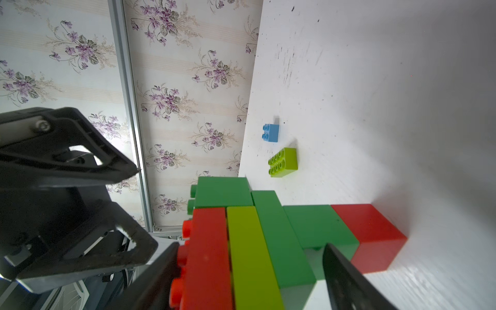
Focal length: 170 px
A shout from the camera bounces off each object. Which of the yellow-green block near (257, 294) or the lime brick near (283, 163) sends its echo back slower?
the lime brick
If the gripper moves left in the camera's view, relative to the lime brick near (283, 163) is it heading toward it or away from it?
away from it
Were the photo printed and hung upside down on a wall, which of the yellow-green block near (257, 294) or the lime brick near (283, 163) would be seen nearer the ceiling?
the yellow-green block
